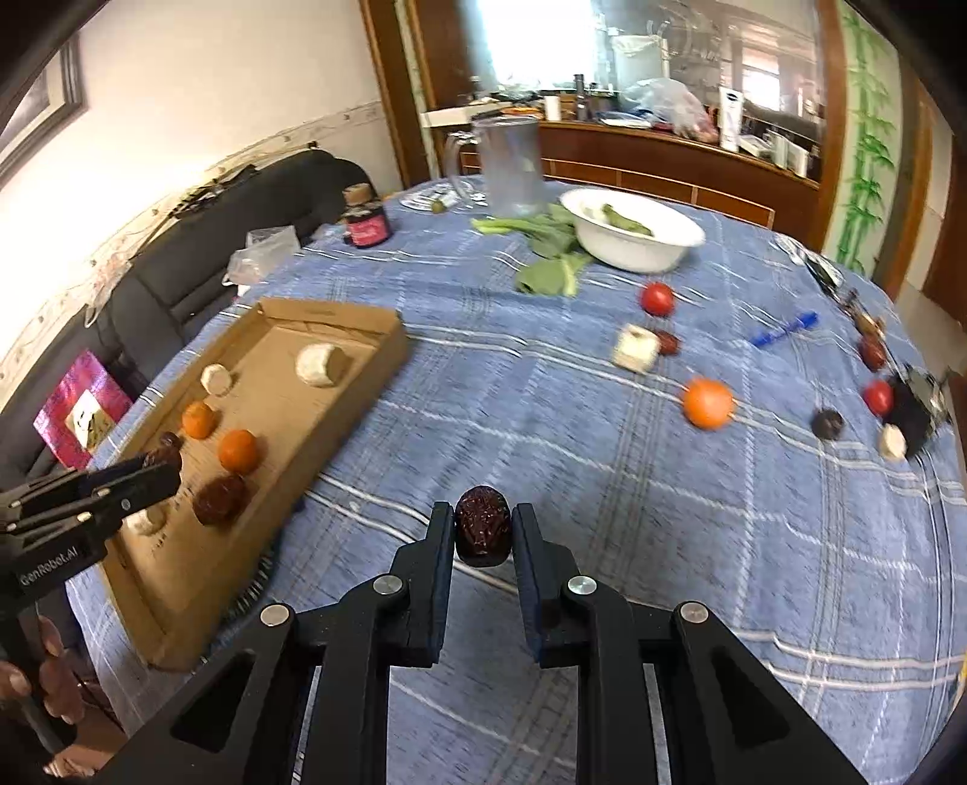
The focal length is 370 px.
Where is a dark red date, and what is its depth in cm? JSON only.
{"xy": [482, 535], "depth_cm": 11.5}
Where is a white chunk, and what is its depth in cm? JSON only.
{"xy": [635, 349], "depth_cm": 23.1}
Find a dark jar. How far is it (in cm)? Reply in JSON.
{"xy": [366, 224], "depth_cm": 43.5}
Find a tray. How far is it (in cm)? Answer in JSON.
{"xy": [357, 375], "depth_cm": 23.5}
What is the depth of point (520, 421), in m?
0.234
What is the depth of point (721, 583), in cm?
14.9
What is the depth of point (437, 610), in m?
0.075
